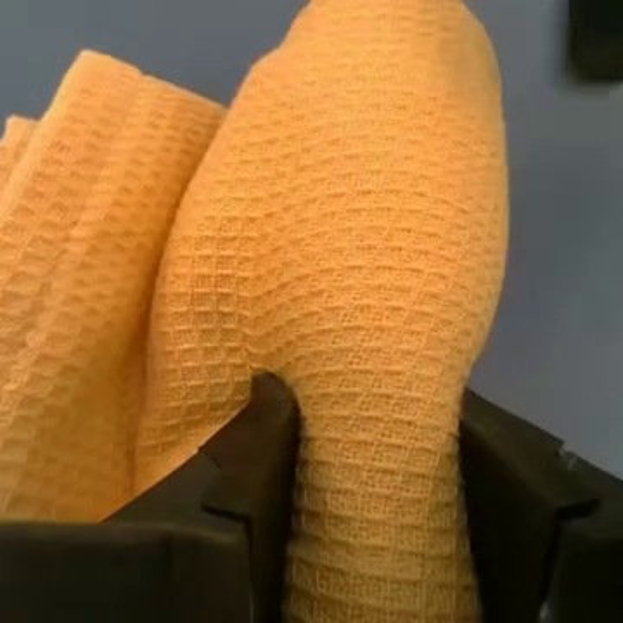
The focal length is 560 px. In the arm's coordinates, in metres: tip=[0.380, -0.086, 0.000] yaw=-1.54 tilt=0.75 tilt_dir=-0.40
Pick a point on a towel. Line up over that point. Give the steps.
Towel: pixel (340, 260)
Spot straight below the gripper: (361, 416)
Error right in the image ≈ -0.015 m
Error up in the image ≈ 0.019 m
Image right, in the arm's axes = (cos(yaw), sin(yaw)) = (cos(-1.54), sin(-1.54)) = (0.031, -1.000)
Image up, in the arm's axes = (-sin(yaw), cos(yaw)) = (1.000, 0.031)
Move = error right · image right + error up · image up = -0.015 · (0.031, -1.000) + 0.019 · (1.000, 0.031) = (0.019, 0.016) m
Goal = tip + move = (0.380, -0.086) + (0.019, 0.016) = (0.399, -0.070) m
Length of the move = √(0.019² + 0.016²) = 0.025 m
Lined up before moving (within 0.02 m)? 0.025 ≥ 0.02, so no
